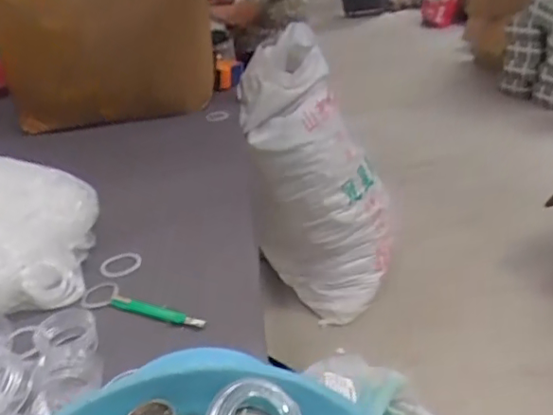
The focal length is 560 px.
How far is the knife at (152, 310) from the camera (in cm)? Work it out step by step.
Edge pixels: (110, 300), (205, 325)
Physical size across the line of sight ≈ 12.2 cm
Apparent size = √((205 − 110)² + (325 − 300)²) = 98 px
Depth = focal length × physical size / apparent size = 560 × 12.2 / 98 = 69.7 cm
